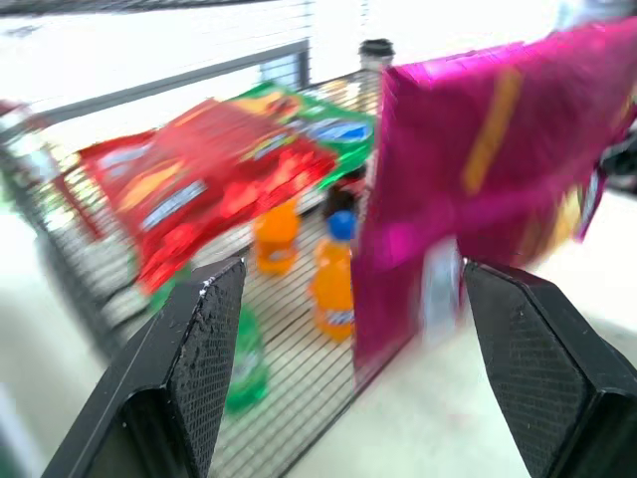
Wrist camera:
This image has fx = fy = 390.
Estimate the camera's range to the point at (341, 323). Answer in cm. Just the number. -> 41.3
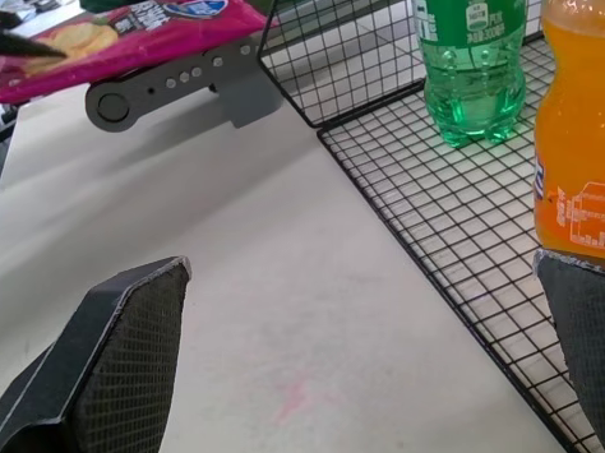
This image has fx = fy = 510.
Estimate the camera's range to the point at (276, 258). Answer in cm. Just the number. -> 30.0
